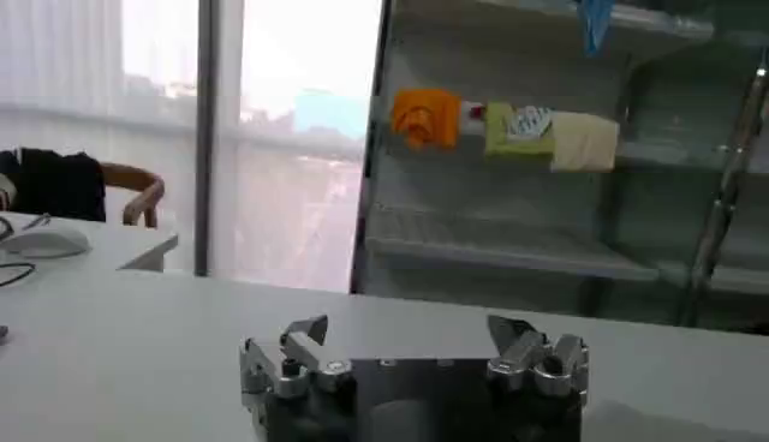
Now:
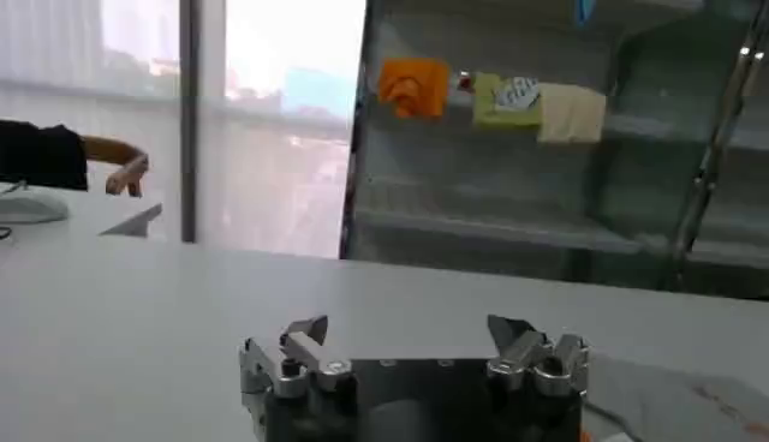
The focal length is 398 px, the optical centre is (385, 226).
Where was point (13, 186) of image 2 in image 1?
[37, 219]
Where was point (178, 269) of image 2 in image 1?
[195, 307]
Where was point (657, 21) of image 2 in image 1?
[668, 49]
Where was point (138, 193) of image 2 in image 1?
[154, 222]
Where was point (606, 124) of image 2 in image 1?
[619, 152]
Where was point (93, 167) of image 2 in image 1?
[111, 193]
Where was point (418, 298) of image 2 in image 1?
[434, 337]
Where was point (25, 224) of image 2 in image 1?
[48, 258]
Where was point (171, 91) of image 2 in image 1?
[187, 115]
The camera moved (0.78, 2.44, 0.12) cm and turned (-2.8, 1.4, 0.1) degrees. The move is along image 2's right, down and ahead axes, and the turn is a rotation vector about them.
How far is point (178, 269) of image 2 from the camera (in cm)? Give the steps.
In image 1: (195, 307)
Lens distortion: small
Without the rotation = (195, 307) rotated by (2.8, -1.4, -0.1) degrees = (185, 288)
Disparity in y = 288 - 269 = 19 px
Pixels from centre = 288 - 226 = 62 px
Depth = (focal length × move down - pixels from centre × move ahead) / disparity = (398 × 2.44 - 62 × 0.12) / 19 = (971.12 - 7.44) / 19 = 963.68 / 19 = 50.7 cm
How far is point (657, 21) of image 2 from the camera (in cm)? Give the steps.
In image 1: (668, 49)
Lens distortion: small
Without the rotation = (668, 49) rotated by (2.8, -1.4, -0.1) degrees = (660, 28)
Disparity in y = 28 - 21 = 7 px, too small to triangulate
Depth ≈ 123.5 cm
